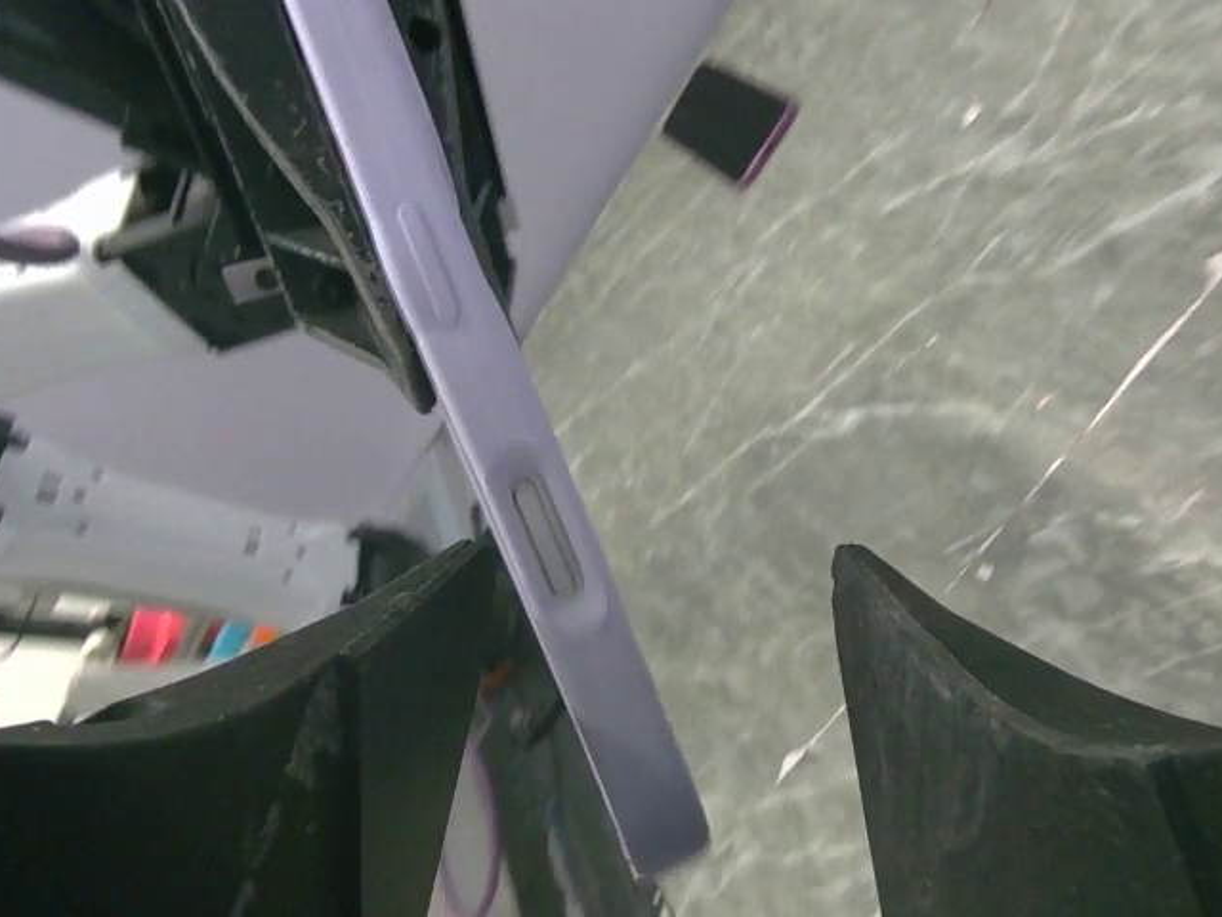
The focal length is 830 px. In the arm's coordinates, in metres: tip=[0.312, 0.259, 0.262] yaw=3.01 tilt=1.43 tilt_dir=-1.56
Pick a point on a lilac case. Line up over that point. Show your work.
Lilac case: at (375, 96)
Spot straight below the gripper: (1170, 731)
Error right in the picture ≈ 0.015 m (measured in the arm's xy plane; from this camera angle, the point appears left of the landing spot)
Error up in the picture ≈ 0.049 m
Picture right, in the arm's axes = (cos(yaw), sin(yaw)) = (cos(3.01), sin(3.01)) = (-0.991, 0.131)
Picture up, in the arm's axes = (-sin(yaw), cos(yaw)) = (-0.131, -0.991)
Move = error right · picture right + error up · picture up = 0.015 · (-0.991, 0.131) + 0.049 · (-0.131, -0.991) = (-0.021, -0.047) m
Target = tip + move = (0.312, 0.259) + (-0.021, -0.047) = (0.291, 0.212) m
Length of the move = √((-0.021)² + (-0.047)²) = 0.051 m
Lined up before the move (within 0.02 m)? 0.051 ≥ 0.02, so no
